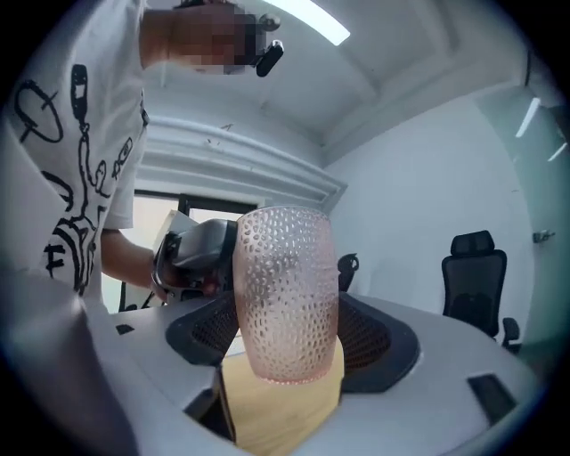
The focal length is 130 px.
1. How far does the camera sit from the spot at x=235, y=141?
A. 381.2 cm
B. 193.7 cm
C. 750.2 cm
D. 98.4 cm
D. 98.4 cm
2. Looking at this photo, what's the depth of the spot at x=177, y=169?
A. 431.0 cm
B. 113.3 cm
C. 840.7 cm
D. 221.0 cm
B. 113.3 cm
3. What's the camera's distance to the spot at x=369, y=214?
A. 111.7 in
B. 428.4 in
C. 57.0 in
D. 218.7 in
C. 57.0 in
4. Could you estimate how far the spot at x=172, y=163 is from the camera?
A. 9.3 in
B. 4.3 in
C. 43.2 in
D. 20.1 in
C. 43.2 in
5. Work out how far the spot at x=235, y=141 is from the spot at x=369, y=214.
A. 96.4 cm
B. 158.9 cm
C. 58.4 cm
B. 158.9 cm
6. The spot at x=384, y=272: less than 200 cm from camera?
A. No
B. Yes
B. Yes
